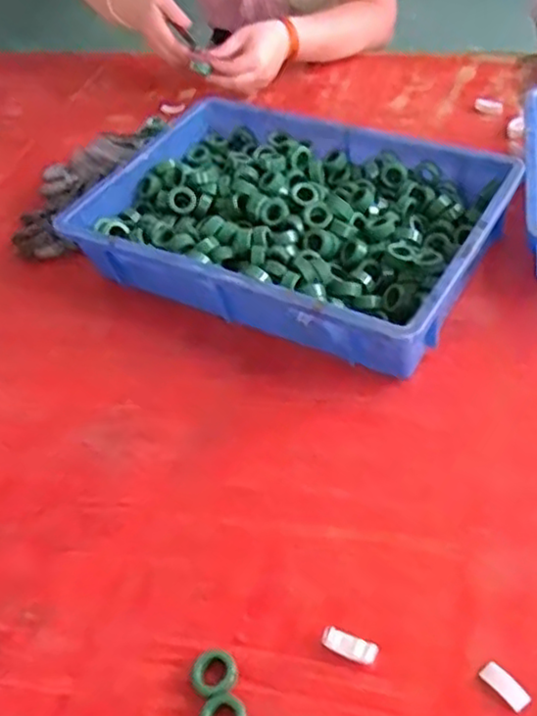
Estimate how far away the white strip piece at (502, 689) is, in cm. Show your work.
Edges: (484, 665), (526, 707)
Real size ≈ 4.0 cm
Size in the image = √((526 − 484)² + (707 − 665)²) = 59 px
Focal length ≈ 670 px
Depth = focal length × real size ÷ size in the image = 670 × 4.0 ÷ 59 = 45.4 cm
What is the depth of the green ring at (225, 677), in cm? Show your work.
Edges: (209, 649), (209, 698)
Real size ≈ 3.4 cm
Size in the image = 698 − 649 = 49 px
Depth = focal length × real size ÷ size in the image = 670 × 3.4 ÷ 49 = 46.5 cm
